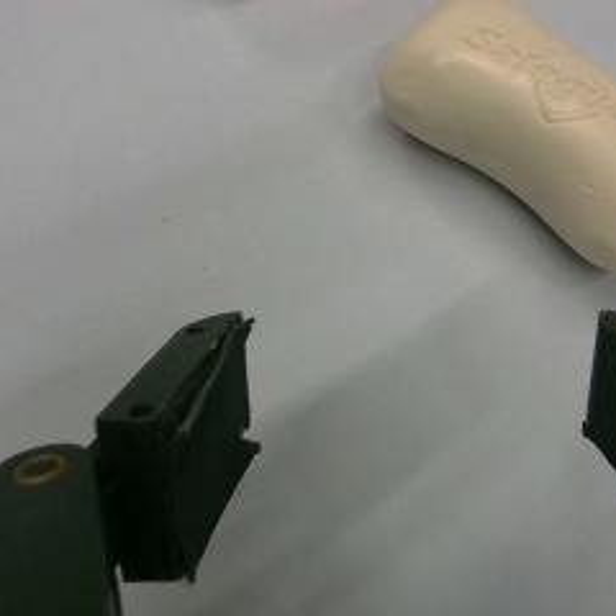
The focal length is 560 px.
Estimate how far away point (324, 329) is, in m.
0.138
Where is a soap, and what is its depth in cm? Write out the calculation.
Location: (550, 127)
Edges: (508, 189), (596, 66)
Apparent size = √((596 − 508)² + (189 − 66)²) = 151 px
Physical size ≈ 3.9 cm
Distance from the camera = focal length × physical size / apparent size = 560 × 3.9 / 151 = 14.5 cm
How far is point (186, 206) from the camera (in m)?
0.144
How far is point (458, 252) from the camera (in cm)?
15.2
